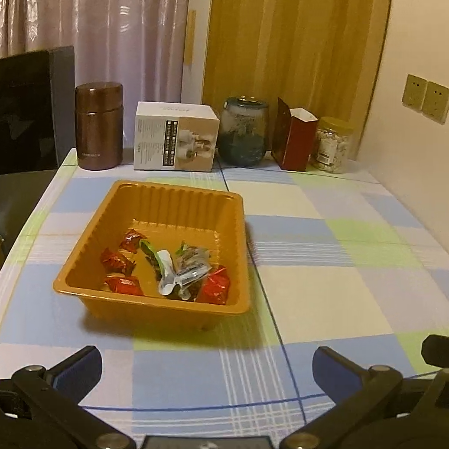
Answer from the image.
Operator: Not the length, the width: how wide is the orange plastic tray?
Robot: Maybe 21.3 cm.
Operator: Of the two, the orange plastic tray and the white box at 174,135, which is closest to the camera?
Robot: the orange plastic tray
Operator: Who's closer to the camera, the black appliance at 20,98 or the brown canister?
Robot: The brown canister is nearer the lens.
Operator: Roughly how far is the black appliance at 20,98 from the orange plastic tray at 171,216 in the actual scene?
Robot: Approximately 64.9 cm.
